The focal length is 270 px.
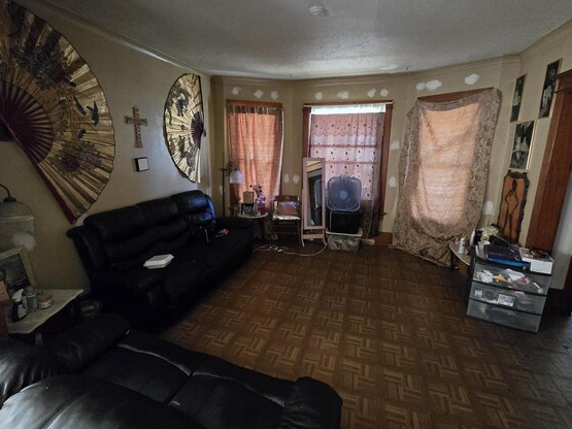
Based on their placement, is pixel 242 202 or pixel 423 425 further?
pixel 242 202

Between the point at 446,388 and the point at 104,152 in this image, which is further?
the point at 104,152

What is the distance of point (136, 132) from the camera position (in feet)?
9.11

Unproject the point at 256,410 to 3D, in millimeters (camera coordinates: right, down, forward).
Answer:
(-122, 824, 1149)

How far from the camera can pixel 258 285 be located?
294 centimetres

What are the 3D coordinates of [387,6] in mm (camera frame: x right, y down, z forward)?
(695, -1422, 1782)

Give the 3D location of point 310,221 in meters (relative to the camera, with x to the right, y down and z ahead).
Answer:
(0.39, 0.10, 4.14)

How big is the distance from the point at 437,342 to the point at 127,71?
12.0 feet

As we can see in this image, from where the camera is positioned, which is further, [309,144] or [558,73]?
[309,144]

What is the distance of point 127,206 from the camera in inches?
106

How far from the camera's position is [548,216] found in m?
2.26

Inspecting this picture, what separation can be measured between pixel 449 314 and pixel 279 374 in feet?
5.54

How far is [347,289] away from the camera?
2885 millimetres

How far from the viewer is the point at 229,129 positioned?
4.09 metres

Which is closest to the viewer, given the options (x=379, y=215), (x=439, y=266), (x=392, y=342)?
(x=392, y=342)

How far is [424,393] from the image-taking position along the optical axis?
1658mm

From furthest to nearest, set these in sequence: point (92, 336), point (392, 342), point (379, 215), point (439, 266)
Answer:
point (379, 215) > point (439, 266) > point (392, 342) > point (92, 336)

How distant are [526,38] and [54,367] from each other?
12.6 ft

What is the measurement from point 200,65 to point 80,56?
144cm

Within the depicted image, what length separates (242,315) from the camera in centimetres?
243

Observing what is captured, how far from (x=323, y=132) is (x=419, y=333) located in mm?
2980

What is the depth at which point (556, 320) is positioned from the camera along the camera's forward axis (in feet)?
7.61

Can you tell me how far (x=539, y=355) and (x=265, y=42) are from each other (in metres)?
3.40
